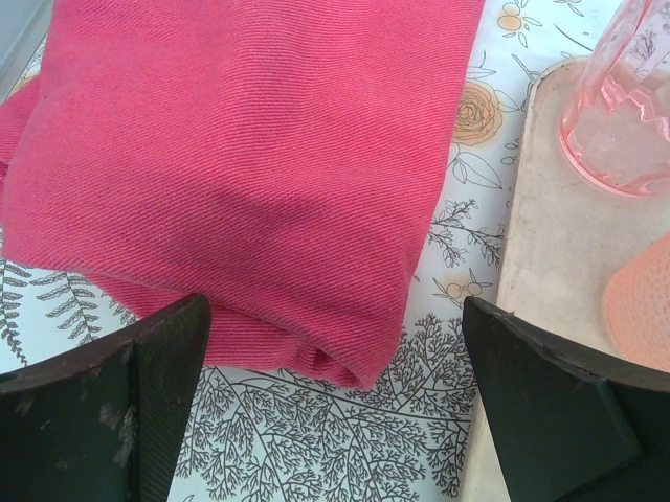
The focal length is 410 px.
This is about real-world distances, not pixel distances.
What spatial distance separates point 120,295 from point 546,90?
0.22m

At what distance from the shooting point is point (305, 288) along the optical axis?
14.6 centimetres

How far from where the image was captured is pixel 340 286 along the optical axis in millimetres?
145

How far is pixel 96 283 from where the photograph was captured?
0.575 ft

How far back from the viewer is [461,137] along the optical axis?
0.663ft

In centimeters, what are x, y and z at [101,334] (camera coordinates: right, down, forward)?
(-9.9, 3.5, 17.5)

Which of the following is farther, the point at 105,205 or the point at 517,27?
the point at 517,27

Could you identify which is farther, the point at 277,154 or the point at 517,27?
the point at 517,27

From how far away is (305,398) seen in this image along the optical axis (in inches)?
6.55

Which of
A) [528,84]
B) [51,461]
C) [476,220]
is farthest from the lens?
[528,84]

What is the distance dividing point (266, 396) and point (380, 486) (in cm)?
5.6

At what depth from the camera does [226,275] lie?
0.15 metres

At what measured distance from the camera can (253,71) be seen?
0.15 metres

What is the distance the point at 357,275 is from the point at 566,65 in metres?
0.17

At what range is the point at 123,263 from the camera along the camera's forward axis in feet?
0.46

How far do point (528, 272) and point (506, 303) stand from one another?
19 millimetres

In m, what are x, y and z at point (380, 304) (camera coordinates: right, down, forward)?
(0.018, 0.019, 0.147)

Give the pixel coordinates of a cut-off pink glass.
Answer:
(618, 126)
